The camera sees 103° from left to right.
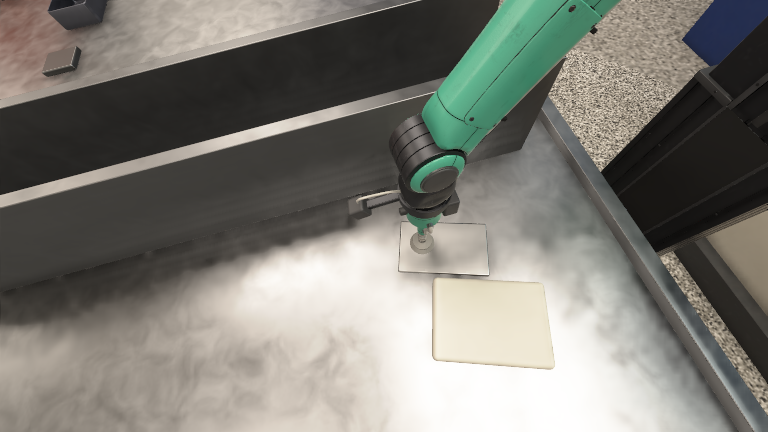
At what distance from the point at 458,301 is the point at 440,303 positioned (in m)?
0.029

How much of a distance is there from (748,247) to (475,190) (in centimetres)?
124.1

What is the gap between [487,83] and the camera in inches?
9.37

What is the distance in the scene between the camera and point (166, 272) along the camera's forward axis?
606 mm

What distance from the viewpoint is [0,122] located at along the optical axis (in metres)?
0.541

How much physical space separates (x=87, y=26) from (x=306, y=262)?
44.94 inches

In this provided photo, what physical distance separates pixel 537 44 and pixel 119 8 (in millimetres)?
1393

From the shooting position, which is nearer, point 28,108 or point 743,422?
point 743,422

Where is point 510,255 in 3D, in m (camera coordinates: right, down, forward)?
(0.227, 0.071, 0.557)

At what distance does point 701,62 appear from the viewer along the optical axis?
1785mm

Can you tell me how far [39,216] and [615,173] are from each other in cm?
127.2

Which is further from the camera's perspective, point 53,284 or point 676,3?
point 676,3

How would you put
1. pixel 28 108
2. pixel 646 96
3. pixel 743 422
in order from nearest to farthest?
pixel 743 422 → pixel 28 108 → pixel 646 96

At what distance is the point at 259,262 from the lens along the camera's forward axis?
0.596 m

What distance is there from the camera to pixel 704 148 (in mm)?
652

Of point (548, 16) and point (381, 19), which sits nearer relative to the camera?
point (548, 16)

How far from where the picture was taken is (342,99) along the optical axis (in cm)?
68.7

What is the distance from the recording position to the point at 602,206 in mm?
562

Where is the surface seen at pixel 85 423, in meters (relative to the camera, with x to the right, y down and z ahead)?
(-0.486, 0.338, 0.505)

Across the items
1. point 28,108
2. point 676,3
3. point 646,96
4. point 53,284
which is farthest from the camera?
point 676,3

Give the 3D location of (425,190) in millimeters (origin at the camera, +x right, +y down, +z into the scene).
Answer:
(42, -26, 317)

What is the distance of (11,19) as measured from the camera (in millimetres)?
1058

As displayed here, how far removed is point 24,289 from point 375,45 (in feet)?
2.775
